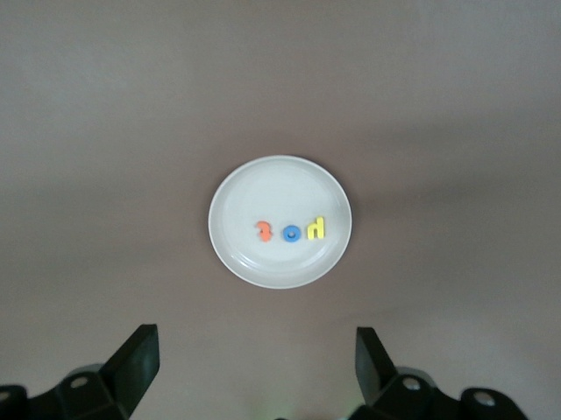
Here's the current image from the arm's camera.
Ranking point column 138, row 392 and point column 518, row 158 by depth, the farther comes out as point column 518, row 158.
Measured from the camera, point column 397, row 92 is 0.435 meters away.
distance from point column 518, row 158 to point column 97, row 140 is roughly 0.574 meters
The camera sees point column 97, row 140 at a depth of 0.447 meters.
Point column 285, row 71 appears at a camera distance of 0.423 meters.
